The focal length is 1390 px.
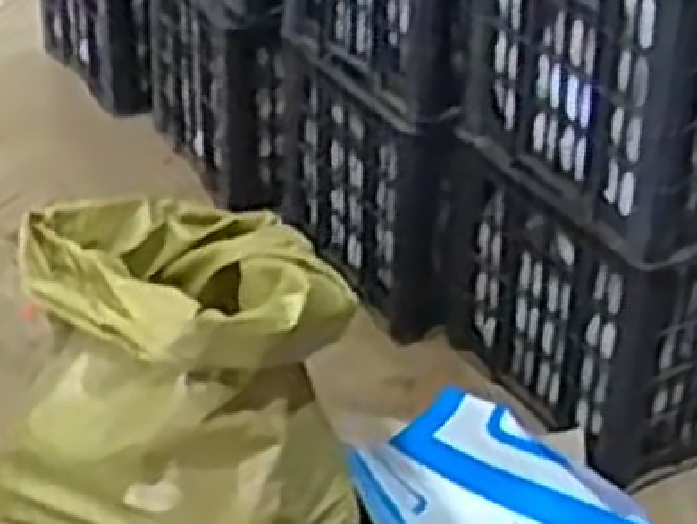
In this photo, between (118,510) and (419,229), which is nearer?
(118,510)

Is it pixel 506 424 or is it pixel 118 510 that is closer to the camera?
pixel 118 510

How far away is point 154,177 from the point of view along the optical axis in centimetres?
189.6

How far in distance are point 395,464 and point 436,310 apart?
0.761 feet

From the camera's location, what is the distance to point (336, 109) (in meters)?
1.61

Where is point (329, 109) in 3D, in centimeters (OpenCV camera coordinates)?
(-2.2, -17.6, 162.6)

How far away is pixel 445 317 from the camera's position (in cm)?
155.1

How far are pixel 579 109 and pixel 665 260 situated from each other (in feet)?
0.53

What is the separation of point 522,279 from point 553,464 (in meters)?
0.19

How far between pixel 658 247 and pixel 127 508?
0.55 metres

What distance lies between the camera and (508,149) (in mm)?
1415

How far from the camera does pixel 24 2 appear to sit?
2.63m

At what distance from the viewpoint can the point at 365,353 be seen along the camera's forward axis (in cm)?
162.5

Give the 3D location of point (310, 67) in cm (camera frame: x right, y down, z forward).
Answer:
(-4.5, -23.0, 165.2)

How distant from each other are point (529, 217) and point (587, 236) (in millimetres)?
90

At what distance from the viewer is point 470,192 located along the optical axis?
1479mm

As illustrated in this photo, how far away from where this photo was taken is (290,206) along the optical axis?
1824 millimetres

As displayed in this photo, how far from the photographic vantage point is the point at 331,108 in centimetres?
162.2

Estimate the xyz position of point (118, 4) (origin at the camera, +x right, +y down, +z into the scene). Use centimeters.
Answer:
(-32.6, -36.6, 200.2)

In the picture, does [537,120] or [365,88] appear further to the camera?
[365,88]

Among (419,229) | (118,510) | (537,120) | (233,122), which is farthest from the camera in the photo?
(233,122)

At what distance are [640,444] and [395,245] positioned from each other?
34.7 centimetres

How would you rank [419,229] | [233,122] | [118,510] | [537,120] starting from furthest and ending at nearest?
[233,122] → [419,229] → [537,120] → [118,510]
